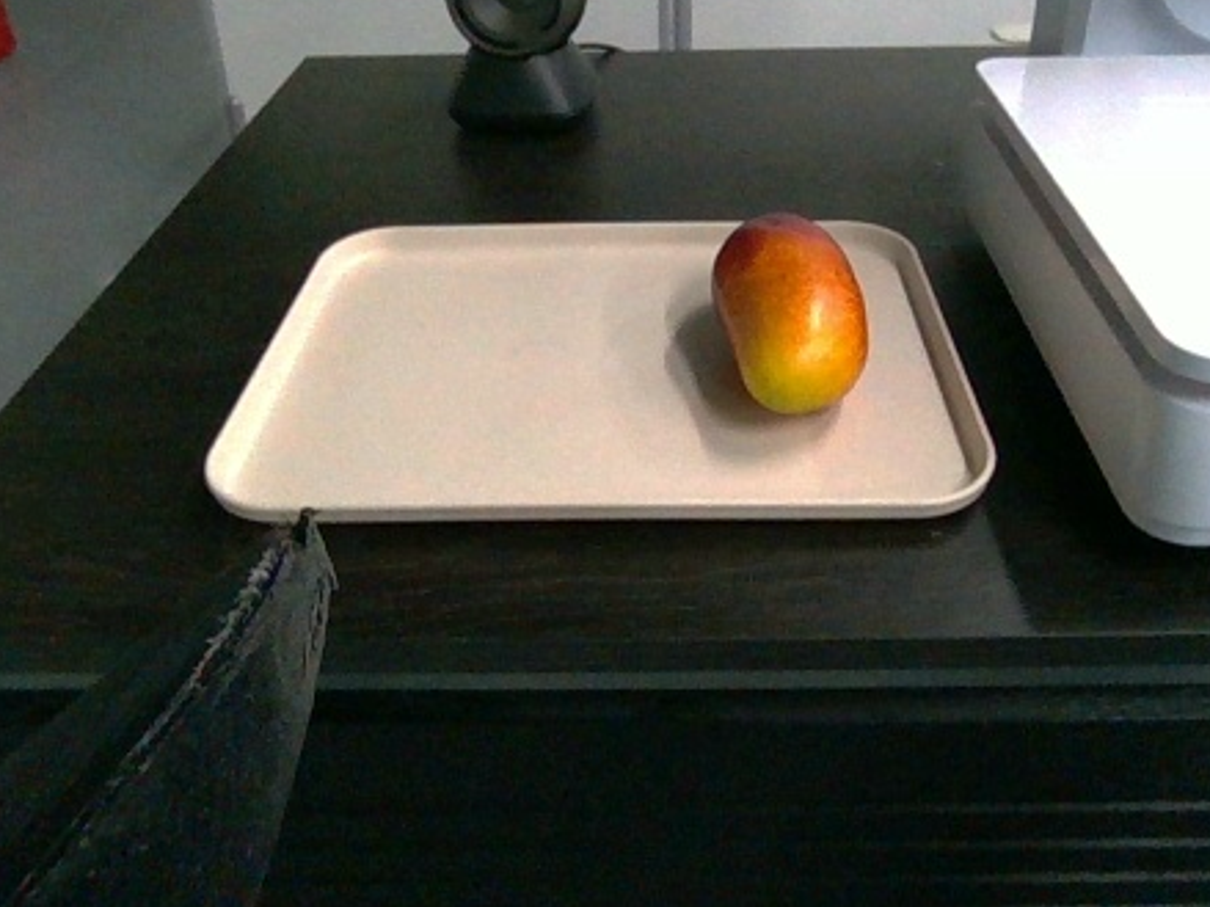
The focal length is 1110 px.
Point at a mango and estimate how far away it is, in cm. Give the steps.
Location: (792, 312)
Edge pixels: (724, 338), (862, 289)
Span in the image = √((862 − 724)² + (338 − 289)²) = 146 px
Physical span ≈ 6.1 cm
Distance from the camera = focal length × physical span ÷ span in the image = 1110 × 6.1 ÷ 146 = 46.4 cm
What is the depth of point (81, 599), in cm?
39.2
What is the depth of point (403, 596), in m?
0.39
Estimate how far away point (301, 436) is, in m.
0.46
